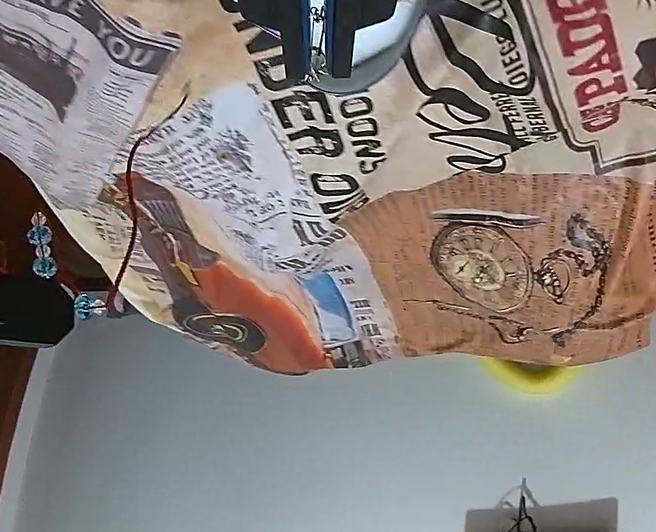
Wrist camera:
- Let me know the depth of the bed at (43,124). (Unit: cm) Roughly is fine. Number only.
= 35
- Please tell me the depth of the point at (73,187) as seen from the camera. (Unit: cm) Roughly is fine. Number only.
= 44
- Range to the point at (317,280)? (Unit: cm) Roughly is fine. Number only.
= 68
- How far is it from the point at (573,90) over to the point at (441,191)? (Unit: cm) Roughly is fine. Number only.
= 24
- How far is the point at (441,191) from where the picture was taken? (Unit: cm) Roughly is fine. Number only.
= 49
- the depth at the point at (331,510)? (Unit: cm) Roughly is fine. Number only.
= 128
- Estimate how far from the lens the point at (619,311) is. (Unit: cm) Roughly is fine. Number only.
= 48
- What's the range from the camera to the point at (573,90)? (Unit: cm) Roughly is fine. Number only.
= 26
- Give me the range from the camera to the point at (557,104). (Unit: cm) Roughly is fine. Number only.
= 28
